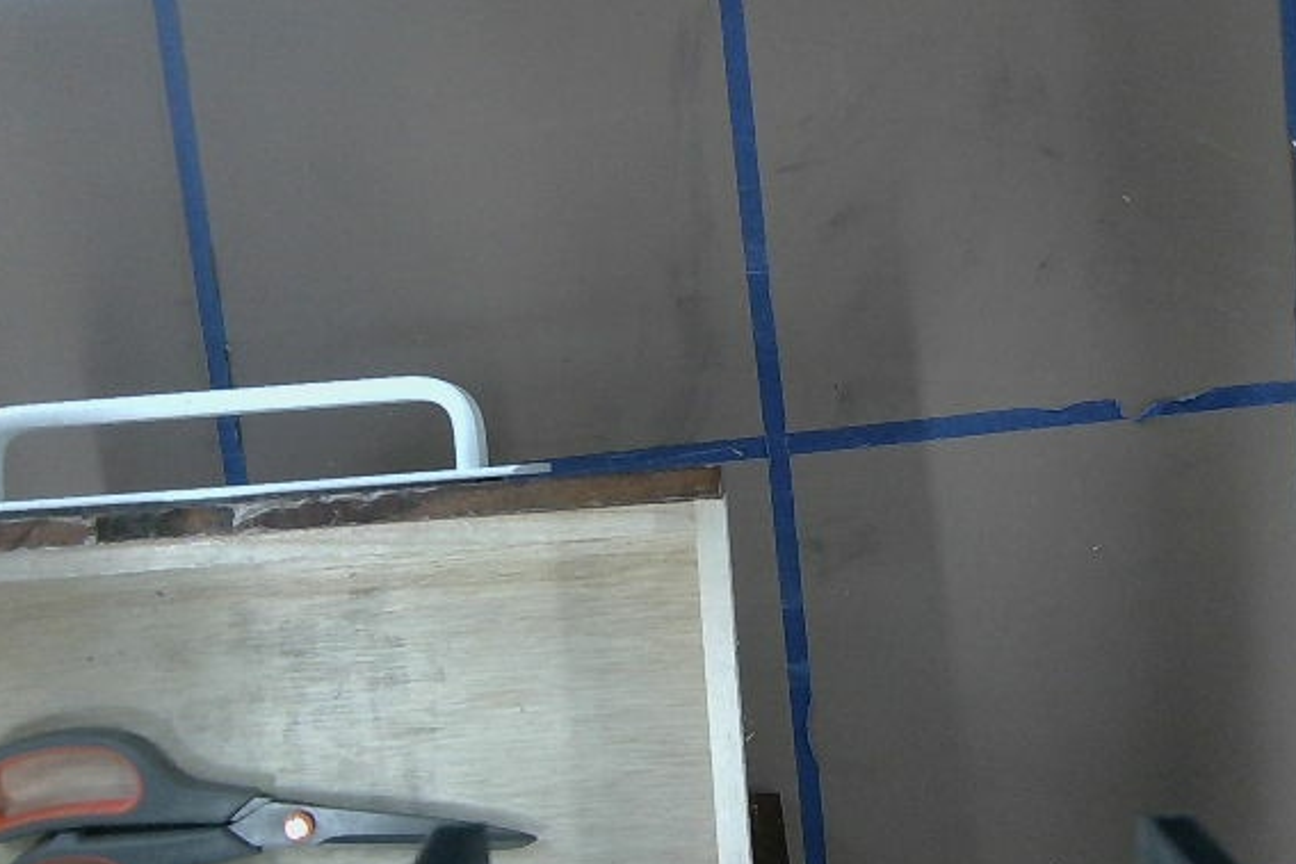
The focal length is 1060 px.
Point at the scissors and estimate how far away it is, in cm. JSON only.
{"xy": [124, 819], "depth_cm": 35.4}
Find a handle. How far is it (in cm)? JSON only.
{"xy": [14, 420], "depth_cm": 33.1}
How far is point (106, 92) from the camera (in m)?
0.46
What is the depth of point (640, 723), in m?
0.36
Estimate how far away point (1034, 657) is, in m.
0.49
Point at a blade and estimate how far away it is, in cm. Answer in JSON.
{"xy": [272, 824], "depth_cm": 35.7}
